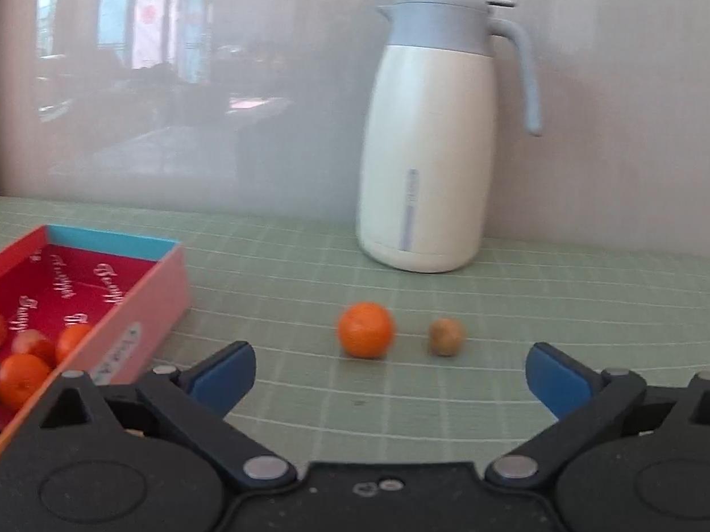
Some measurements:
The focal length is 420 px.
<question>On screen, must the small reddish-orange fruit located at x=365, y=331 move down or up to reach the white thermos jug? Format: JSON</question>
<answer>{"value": "up"}</answer>
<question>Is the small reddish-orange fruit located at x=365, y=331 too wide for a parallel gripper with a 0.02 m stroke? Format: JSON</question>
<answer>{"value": true}</answer>
